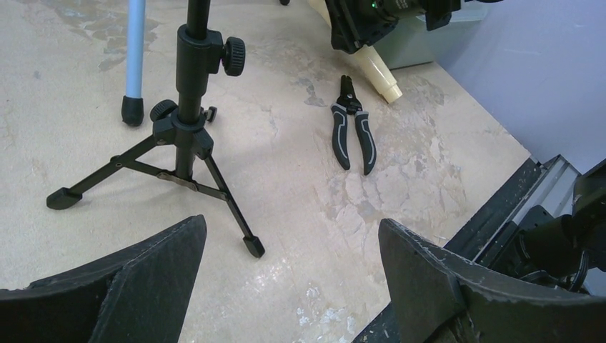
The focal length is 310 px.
Q1. Suppose scene points in front of the lens get negative z values. Which object's z is the minimum of the two, the tripod located at (179, 119) or the pliers located at (348, 106)?
A1. The pliers

Q2. Suppose I flip the picture like a mirror. Where does the tripod located at (179, 119) land relative to the pliers located at (348, 106): right or left?
A2. Right

Q3. If a tool sweeps the pliers located at (348, 106) leftward in the camera image, does the pliers located at (348, 106) get closer to the tripod located at (179, 119)?
A3. Yes

